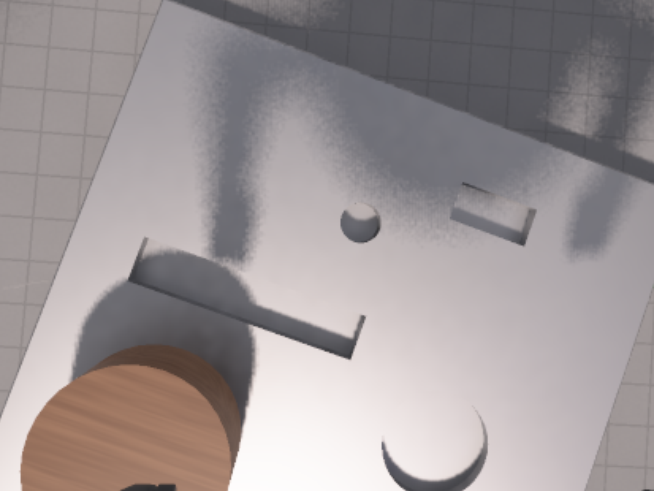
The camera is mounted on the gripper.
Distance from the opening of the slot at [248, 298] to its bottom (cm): 0.5
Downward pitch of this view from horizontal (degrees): 87
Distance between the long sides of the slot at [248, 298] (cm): 1.0
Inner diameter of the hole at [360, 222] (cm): 0.8
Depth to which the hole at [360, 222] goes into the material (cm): 0.7
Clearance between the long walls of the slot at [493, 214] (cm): 0.8
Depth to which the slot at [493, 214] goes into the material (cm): 0.4
